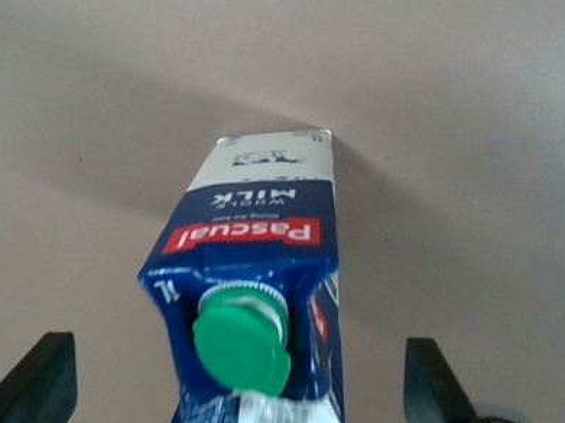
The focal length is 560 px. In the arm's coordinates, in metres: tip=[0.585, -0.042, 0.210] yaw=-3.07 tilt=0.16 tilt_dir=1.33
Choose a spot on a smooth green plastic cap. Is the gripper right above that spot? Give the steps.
Smooth green plastic cap: at (239, 338)
Where the gripper would land: (244, 347)
Gap right in the image ≈ -0.002 m
Gap up in the image ≈ 0.002 m
Image right, in the arm's axes = (cos(yaw), sin(yaw)) = (cos(-3.07), sin(-3.07)) = (-0.997, -0.072)
Image up, in the arm's axes = (-sin(yaw), cos(yaw)) = (0.072, -0.997)
Move = gap right × image right + gap up × image up = -0.002 × (-0.997, -0.072) + 0.002 × (0.072, -0.997) = (0.002, -0.002) m
Goal = tip + move = (0.585, -0.042) + (0.002, -0.002) = (0.587, -0.044) m
Distance to move = √(0.002² + (-0.002)²) = 0.003 m
Lined up (within 0.02 m)? 0.003 < 0.02, so yes
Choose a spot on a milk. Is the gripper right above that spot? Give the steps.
Milk: at (257, 295)
Where the gripper would land: (244, 347)
Gap right in the image ≈ 0.004 m
Gap up in the image ≈ 0.013 m
Image right, in the arm's axes = (cos(yaw), sin(yaw)) = (cos(-3.07), sin(-3.07)) = (-0.997, -0.072)
Image up, in the arm's axes = (-sin(yaw), cos(yaw)) = (0.072, -0.997)
Move = gap right × image right + gap up × image up = 0.004 × (-0.997, -0.072) + 0.013 × (0.072, -0.997) = (-0.003, -0.013) m
Goal = tip + move = (0.585, -0.042) + (-0.003, -0.013) = (0.582, -0.055) m
Distance to move = √((-0.003)² + (-0.013)²) = 0.013 m
Lined up (within 0.02 m)? 0.013 < 0.02, so yes
